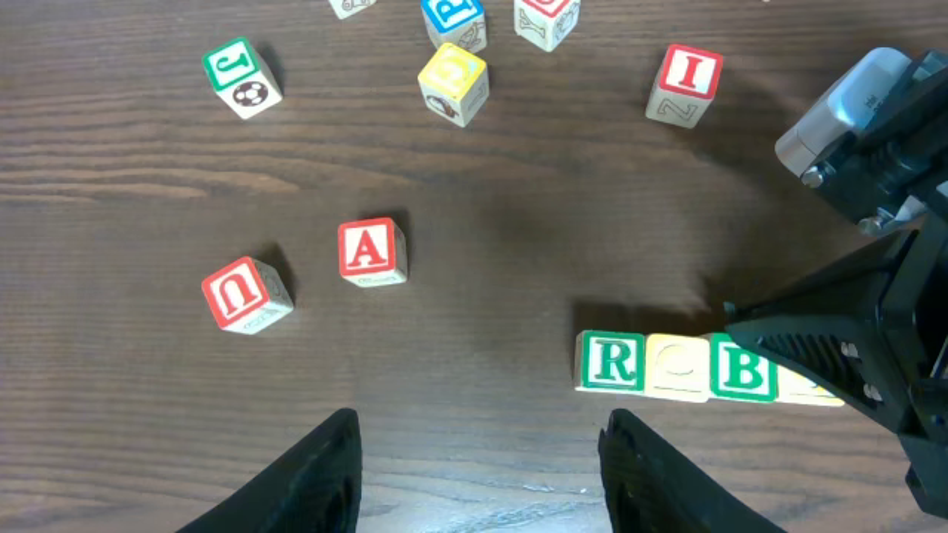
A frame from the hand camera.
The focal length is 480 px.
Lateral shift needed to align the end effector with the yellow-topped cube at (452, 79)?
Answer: Approximately 0.014 m to the left.
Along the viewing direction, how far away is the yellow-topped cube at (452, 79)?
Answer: 0.274 m.
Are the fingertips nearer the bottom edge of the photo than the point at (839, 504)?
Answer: No.
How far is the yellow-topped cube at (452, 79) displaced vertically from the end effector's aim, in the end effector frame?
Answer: Offset is 0.048 m up.
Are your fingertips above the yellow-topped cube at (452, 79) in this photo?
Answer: No.
